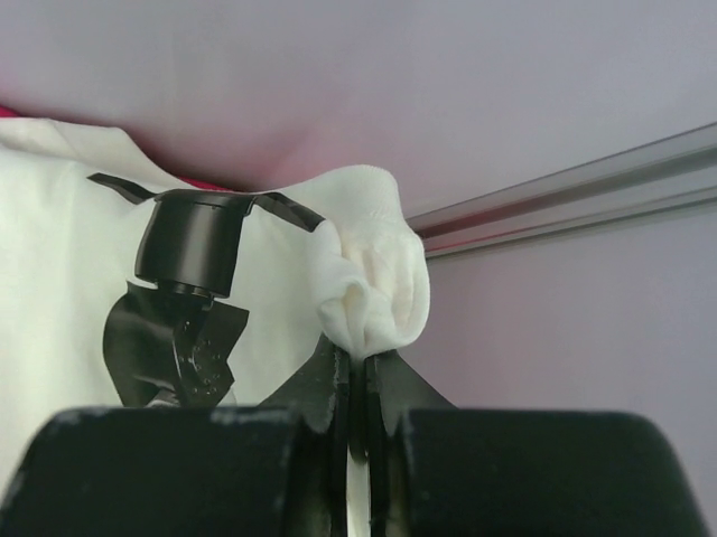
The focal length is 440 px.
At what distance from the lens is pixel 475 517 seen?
0.097ft

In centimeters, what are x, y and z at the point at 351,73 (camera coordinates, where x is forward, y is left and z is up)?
(16.4, 0.4, 7.5)

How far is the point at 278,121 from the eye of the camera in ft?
0.660

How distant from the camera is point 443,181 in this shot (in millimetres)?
263

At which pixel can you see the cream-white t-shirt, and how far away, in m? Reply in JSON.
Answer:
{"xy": [374, 274], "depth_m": 0.122}

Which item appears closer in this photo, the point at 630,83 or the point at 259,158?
the point at 630,83

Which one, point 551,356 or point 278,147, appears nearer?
point 278,147

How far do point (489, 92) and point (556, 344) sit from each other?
152 millimetres

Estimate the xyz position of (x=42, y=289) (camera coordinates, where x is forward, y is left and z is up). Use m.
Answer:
(0.182, 0.135, -0.007)

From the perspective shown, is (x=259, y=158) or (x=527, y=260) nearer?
(x=259, y=158)

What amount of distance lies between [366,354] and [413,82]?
11.2 centimetres

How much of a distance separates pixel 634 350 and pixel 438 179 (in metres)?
0.139

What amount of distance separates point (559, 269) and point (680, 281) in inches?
2.41

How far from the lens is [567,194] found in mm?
242

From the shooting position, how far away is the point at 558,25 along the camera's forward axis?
137 millimetres

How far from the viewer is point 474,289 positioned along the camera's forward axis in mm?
303

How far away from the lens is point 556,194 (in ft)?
0.807

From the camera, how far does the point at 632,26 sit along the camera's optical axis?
13.6 centimetres
